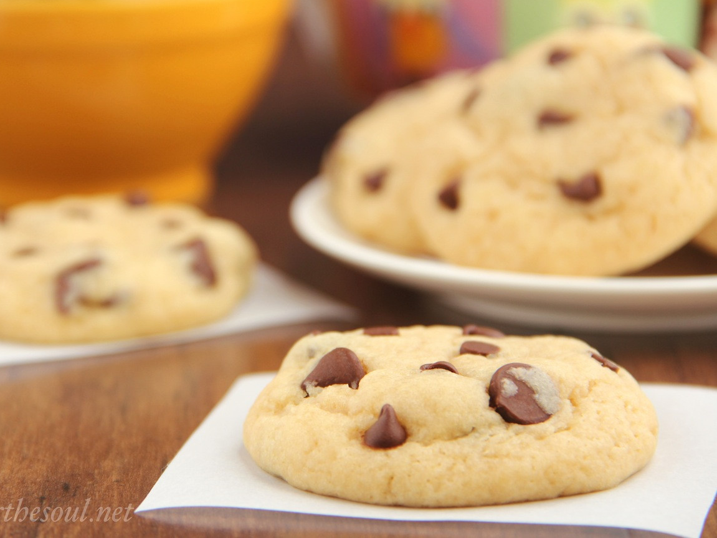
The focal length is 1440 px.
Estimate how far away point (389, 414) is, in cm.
21.7
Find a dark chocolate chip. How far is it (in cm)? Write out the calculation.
Position in the image: (522, 394)
Edges: (489, 381), (558, 408)
Size in the image = √((558 - 489)² + (408 - 381)²) = 74 px
Real size ≈ 1.1 cm
Depth = focal length × real size / size in the image = 1440 × 1.1 / 74 = 21.4 cm
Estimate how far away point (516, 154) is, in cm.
29.1
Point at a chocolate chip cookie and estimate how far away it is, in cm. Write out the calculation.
Position in the image: (449, 417)
Edges: (247, 417), (654, 420)
Size in the image = √((654 - 247)² + (420 - 417)²) = 407 px
Real size ≈ 6.2 cm
Depth = focal length × real size / size in the image = 1440 × 6.2 / 407 = 21.9 cm
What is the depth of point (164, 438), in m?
0.247
